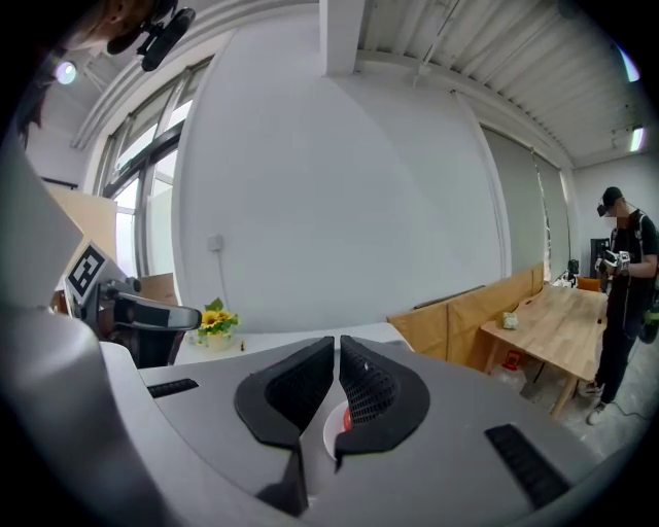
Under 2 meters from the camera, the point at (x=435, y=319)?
Yes.
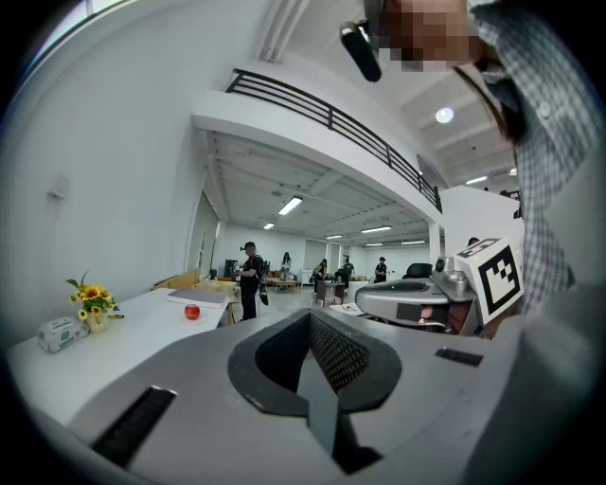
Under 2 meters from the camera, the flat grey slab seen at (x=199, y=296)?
Yes.
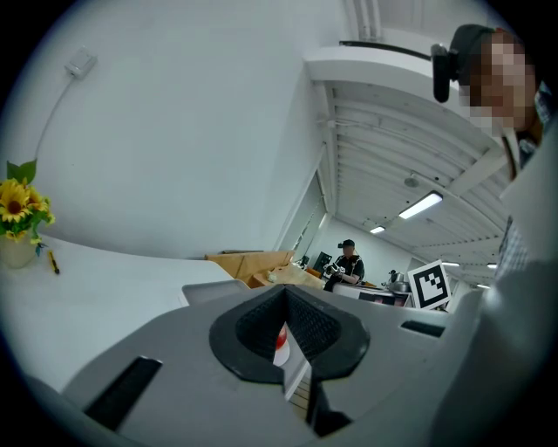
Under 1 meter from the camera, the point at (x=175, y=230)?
Yes.
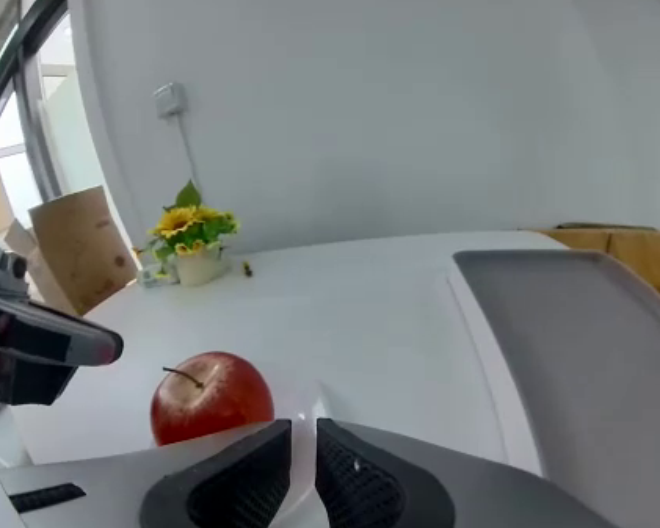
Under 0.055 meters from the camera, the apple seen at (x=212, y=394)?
No.
